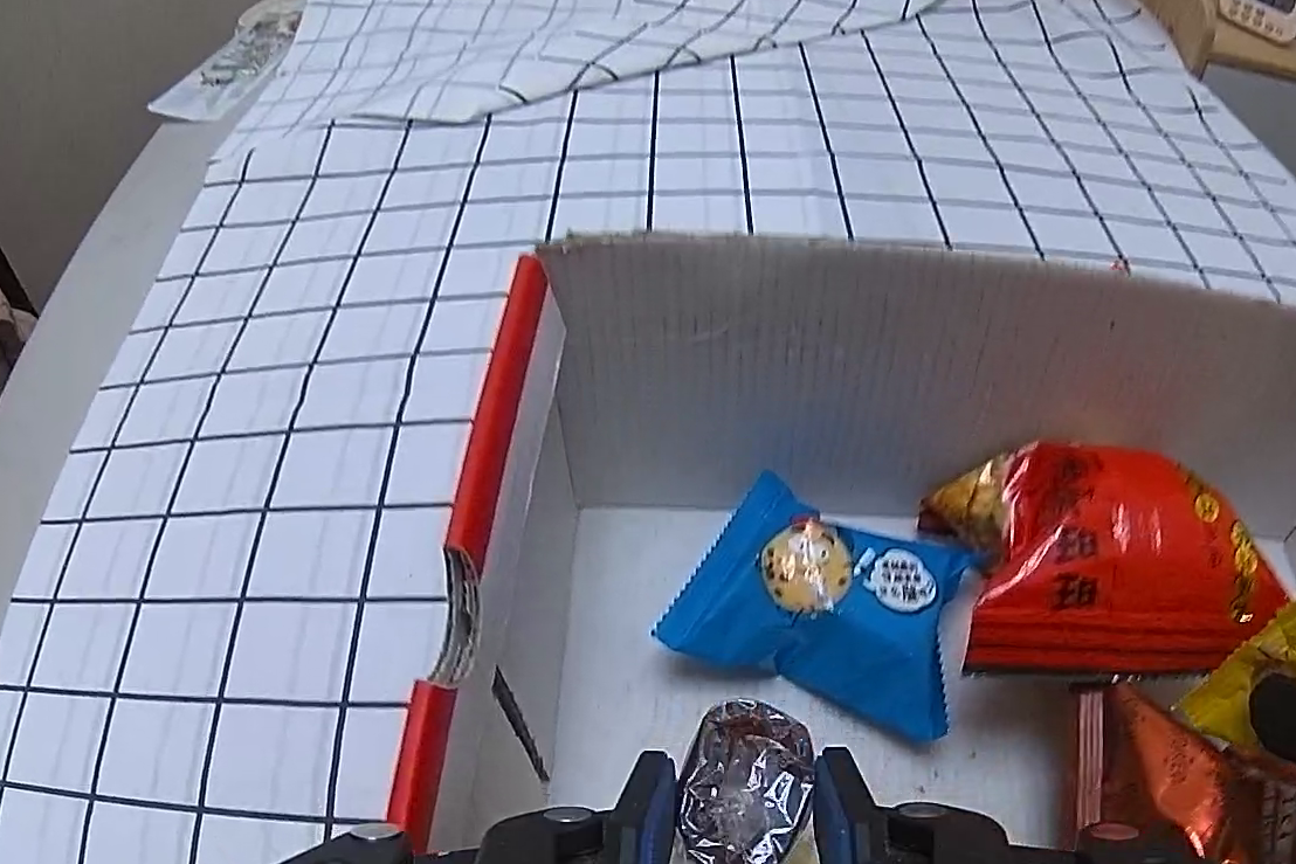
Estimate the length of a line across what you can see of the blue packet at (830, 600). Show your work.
Actual size ≈ 4.8 cm
Endpoints: (799, 684), (858, 529)
Size in the image = √((858 - 799)² + (684 - 529)²) = 166 px
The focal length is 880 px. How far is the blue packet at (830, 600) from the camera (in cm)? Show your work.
Depth = focal length × actual size / size in the image = 880 × 4.8 / 166 = 25.4 cm
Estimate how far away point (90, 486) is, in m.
0.29
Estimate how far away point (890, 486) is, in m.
0.28
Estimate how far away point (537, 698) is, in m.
0.22
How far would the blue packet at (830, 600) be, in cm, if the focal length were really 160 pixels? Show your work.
Depth = focal length × actual size / size in the image = 160 × 4.8 / 166 = 4.6 cm
